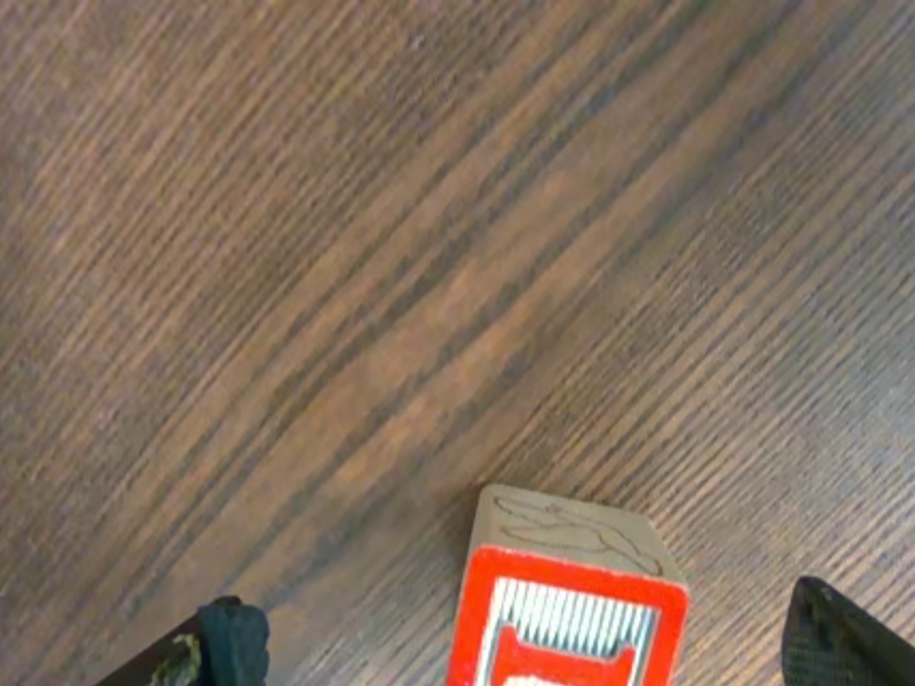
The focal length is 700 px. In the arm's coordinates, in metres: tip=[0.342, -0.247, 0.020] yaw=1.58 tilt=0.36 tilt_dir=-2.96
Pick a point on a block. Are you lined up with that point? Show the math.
Block: at (573, 607)
Going straight down, the gripper lands at: (493, 633)
Gap right in the image ≈ 0.010 m
Gap up in the image ≈ 0.005 m
Image right, in the arm's axes = (cos(yaw), sin(yaw)) = (cos(1.58), sin(1.58)) = (-0.009, 1.000)
Image up, in the arm's axes = (-sin(yaw), cos(yaw)) = (-1.000, -0.009)
Move = gap right * image right + gap up * image up = 0.010 * (-0.009, 1.000) + 0.005 * (-1.000, -0.009) = (-0.005, 0.010) m
New position = tip + move = (0.342, -0.247) + (-0.005, 0.010) = (0.337, -0.237) m
Length of the move = sqrt((-0.005)^2 + 0.010^2) = 0.011 m
Lined up (within 0.02 m)? 0.011 < 0.02, so yes
